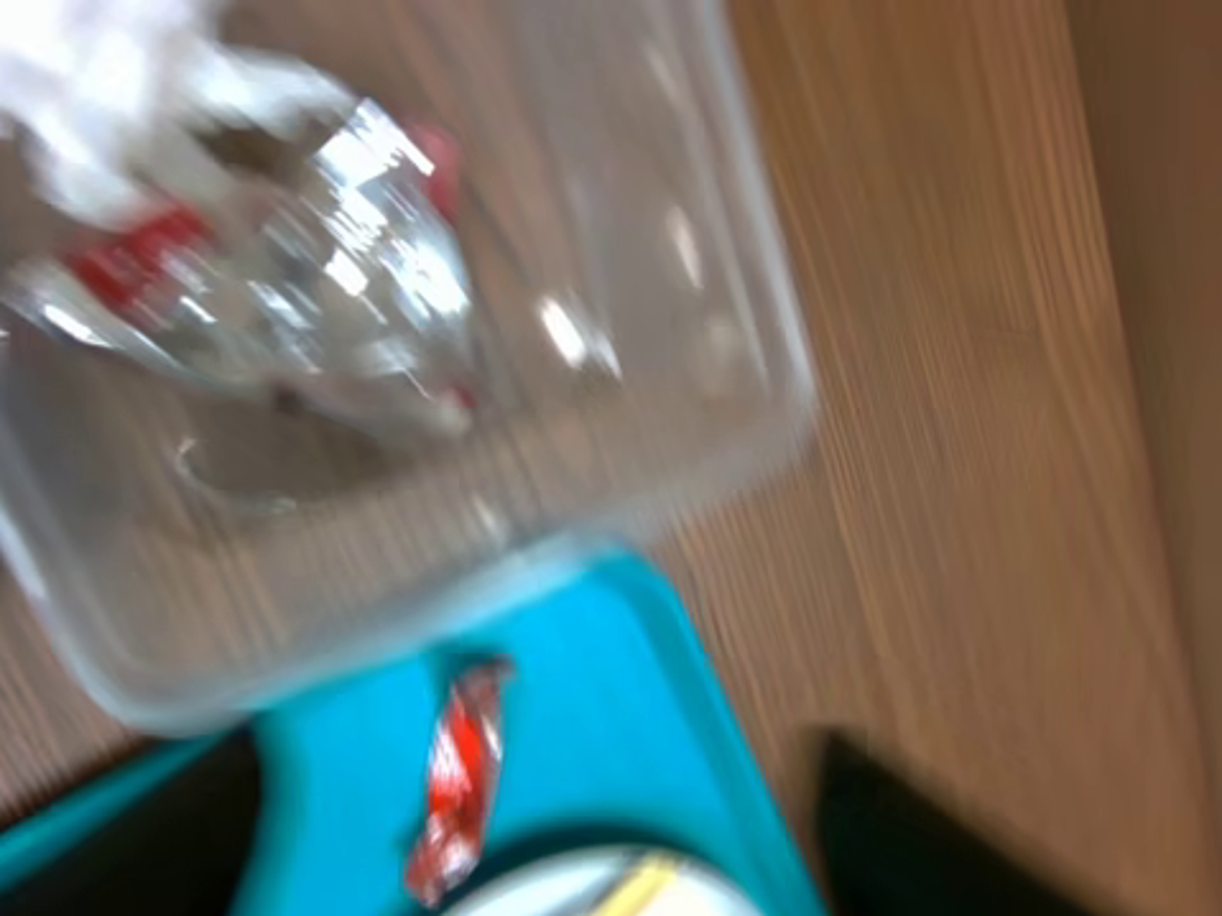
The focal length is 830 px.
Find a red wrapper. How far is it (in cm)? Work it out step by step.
Position in the image: (465, 761)
Endpoints: (428, 775), (493, 788)
Apparent size = √((493 − 428)² + (788 − 775)²) = 66 px
True size ≈ 2.4 cm
Depth = focal length × true size ÷ apparent size = 830 × 2.4 ÷ 66 = 30.2 cm
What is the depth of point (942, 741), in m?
0.370
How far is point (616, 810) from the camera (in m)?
0.321
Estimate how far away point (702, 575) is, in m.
0.323
